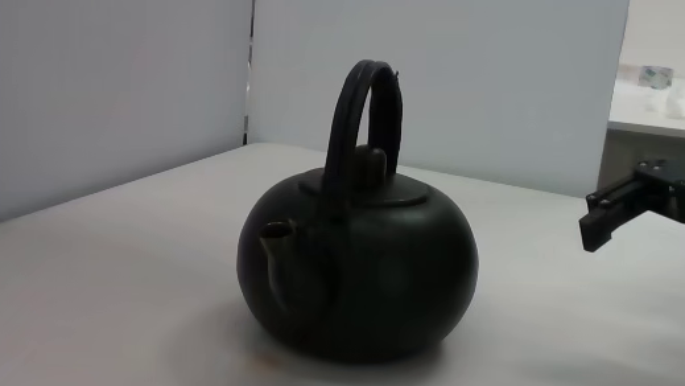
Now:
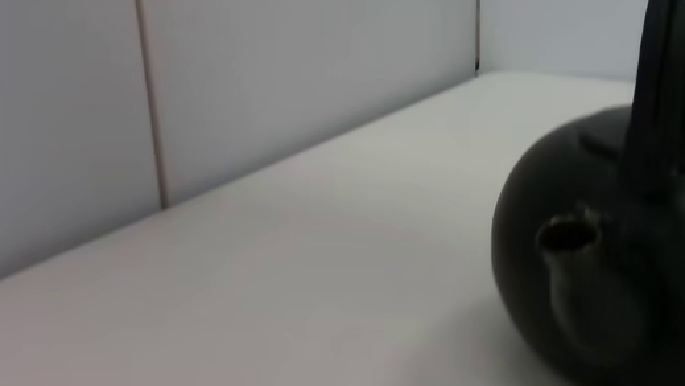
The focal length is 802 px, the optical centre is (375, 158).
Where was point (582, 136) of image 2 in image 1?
[300, 183]
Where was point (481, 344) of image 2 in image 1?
[225, 328]
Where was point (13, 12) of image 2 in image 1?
out of view
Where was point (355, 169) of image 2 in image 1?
[136, 211]
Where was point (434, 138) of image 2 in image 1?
[205, 191]
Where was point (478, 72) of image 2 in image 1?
[246, 142]
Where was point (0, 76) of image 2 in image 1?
out of view
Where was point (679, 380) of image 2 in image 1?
[344, 333]
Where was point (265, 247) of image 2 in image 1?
[58, 265]
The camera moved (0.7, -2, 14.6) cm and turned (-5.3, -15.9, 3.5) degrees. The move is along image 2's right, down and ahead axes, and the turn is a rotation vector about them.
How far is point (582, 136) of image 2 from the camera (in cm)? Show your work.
In image 1: (300, 183)
Lens distortion: small
Without the rotation = (300, 183) rotated by (5.3, 15.9, -3.5) degrees = (524, 106)
Disparity in x = 524 - 582 = -58 px
Pixels from centre = 524 - 375 = 149 px
Depth = (focal length · move right - pixels from centre · move ahead) / disparity = (802 · 0.7 - 149 · 14.6) / (-58) = (561.4 - 2175.4) / (-58) = -1614 / (-58) = 27.8 cm
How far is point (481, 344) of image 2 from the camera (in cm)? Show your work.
In image 1: (225, 328)
Lens distortion: small
Without the rotation = (225, 328) rotated by (5.3, 15.9, -3.5) degrees = (458, 252)
Disparity in y = 252 - 344 = -92 px
Pixels from centre = 252 - 158 = 94 px
Depth = (focal length · move down - pixels from centre · move ahead) / disparity = (802 · (-2) - 94 · 14.6) / (-92) = (-1604 - 1372.4) / (-92) = -2976.4 / (-92) = 32.4 cm
